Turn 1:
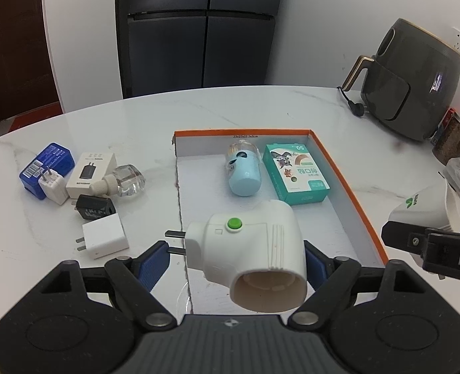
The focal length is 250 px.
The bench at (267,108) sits 51.9 cm from the camera.
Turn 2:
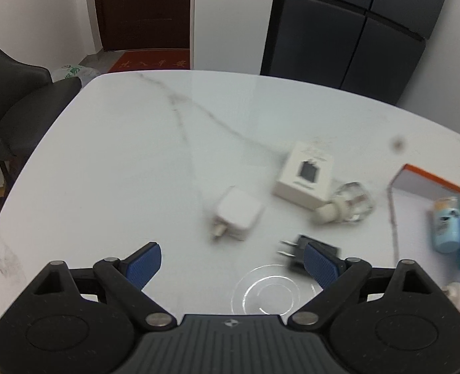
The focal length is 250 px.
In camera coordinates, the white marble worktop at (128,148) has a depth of 30.7 cm.
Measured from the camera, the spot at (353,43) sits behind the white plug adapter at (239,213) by 70.1 cm.
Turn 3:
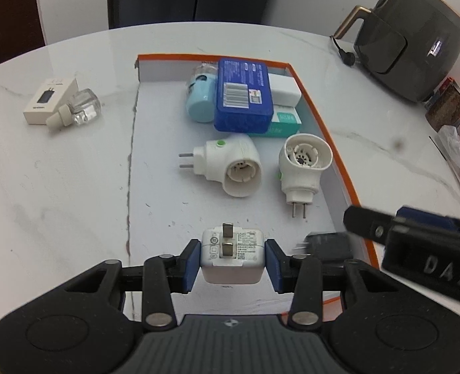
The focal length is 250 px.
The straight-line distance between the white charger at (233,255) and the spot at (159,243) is 10.5 cm.
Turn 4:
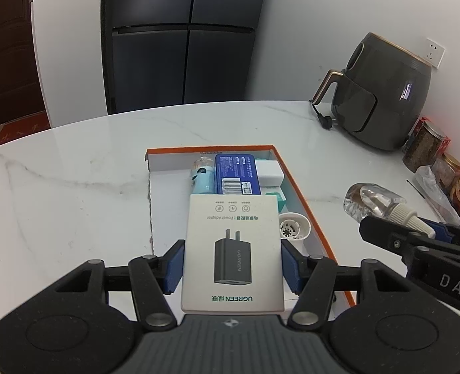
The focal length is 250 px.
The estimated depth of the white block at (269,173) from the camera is 37.2 cm.
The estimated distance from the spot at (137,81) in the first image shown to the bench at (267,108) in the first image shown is 90.7 cm.
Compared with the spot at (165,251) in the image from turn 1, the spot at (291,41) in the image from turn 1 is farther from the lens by 100.9 cm.
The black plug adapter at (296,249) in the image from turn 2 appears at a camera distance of 23.6 cm.
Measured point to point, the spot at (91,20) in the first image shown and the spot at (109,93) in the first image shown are 40.3 cm apart.
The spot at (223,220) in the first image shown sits 12.6 cm from the camera.
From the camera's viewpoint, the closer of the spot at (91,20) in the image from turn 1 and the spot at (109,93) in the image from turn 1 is the spot at (91,20) in the image from turn 1.
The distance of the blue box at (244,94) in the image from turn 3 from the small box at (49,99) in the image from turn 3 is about 25.3 cm.
